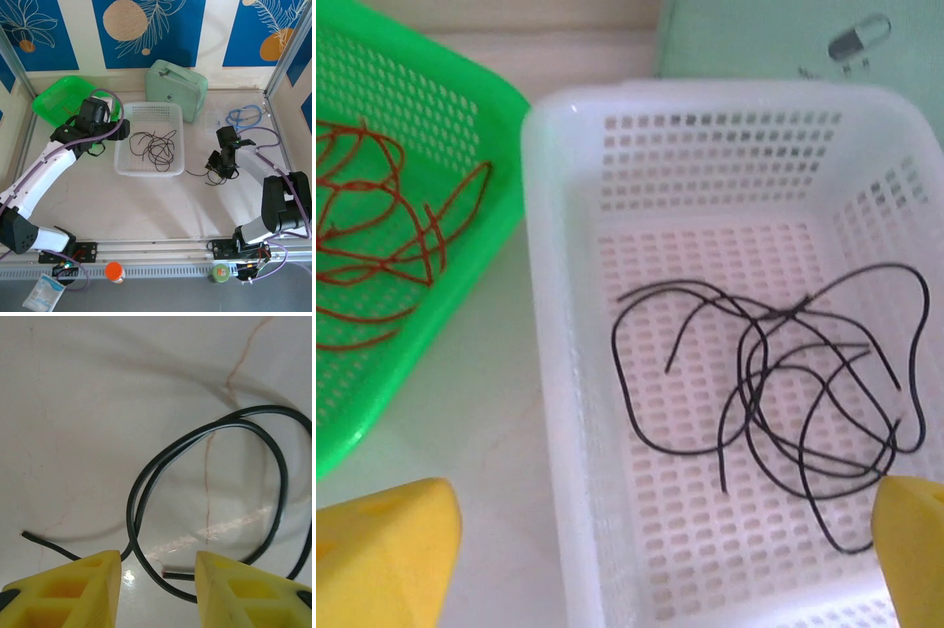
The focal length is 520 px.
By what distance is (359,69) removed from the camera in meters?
0.34

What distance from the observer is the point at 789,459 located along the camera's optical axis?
33.7 cm

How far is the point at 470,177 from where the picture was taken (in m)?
0.33

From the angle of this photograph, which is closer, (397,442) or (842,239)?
(397,442)

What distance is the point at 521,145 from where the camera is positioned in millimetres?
292

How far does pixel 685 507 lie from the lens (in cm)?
31.9

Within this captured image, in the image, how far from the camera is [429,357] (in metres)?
0.34

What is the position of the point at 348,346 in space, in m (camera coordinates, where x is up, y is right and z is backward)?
(-0.020, -0.176, -0.329)

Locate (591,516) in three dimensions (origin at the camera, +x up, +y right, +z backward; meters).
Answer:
(-0.089, -0.017, -0.228)

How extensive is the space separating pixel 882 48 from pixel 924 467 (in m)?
0.27

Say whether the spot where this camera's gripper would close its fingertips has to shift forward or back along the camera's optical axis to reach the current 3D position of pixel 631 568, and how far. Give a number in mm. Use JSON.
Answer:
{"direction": "forward", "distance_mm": 205}

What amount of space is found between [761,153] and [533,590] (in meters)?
0.32

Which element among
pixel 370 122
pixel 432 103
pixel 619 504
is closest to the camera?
pixel 619 504

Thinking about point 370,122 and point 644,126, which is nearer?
point 644,126

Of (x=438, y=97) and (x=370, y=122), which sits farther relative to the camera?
(x=370, y=122)

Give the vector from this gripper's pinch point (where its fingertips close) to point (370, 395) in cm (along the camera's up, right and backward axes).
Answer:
(-0.2, -12.3, -14.2)

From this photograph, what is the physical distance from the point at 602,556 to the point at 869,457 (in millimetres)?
206

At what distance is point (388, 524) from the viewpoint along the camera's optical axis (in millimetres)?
76

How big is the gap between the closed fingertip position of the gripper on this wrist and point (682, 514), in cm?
24.3

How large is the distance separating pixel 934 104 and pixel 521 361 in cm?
32.7

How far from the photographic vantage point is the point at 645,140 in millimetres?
328

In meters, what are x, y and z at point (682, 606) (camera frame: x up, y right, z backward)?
(-0.172, 0.031, -0.300)

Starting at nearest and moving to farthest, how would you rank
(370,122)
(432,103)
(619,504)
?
(619,504), (432,103), (370,122)

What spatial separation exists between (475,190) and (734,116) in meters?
0.18

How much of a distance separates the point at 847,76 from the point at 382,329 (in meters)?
0.35

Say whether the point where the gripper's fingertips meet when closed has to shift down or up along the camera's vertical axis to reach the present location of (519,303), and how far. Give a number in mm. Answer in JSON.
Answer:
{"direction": "up", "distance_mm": 42}

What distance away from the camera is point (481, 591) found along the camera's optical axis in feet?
0.97
